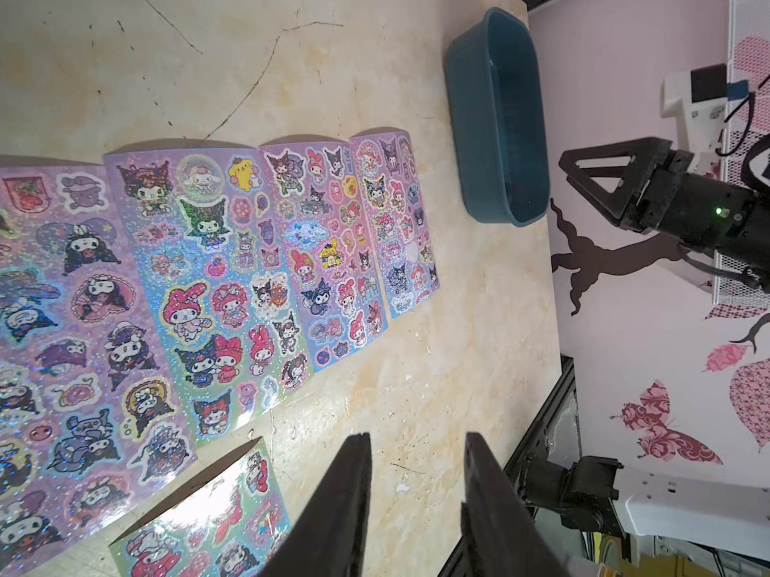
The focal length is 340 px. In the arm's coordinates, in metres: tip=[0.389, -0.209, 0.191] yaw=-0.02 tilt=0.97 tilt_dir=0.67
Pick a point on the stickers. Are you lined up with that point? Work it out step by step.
Stickers: pixel (218, 269)
Going straight down, the gripper lands at: (204, 369)
Error right in the image ≈ 0.004 m
Error up in the image ≈ 0.058 m
Image right, in the arm's axes = (cos(yaw), sin(yaw)) = (cos(-0.02), sin(-0.02)) = (1.000, -0.020)
Image up, in the arm's axes = (-sin(yaw), cos(yaw)) = (0.020, 1.000)
Move = error right × image right + error up × image up = 0.004 × (1.000, -0.020) + 0.058 × (0.020, 1.000) = (0.005, 0.058) m
Goal = tip + move = (0.389, -0.209) + (0.005, 0.058) = (0.394, -0.151) m
Distance to move = √(0.005² + 0.058²) = 0.058 m
Lined up (within 0.02 m)? 0.058 ≥ 0.02, so no
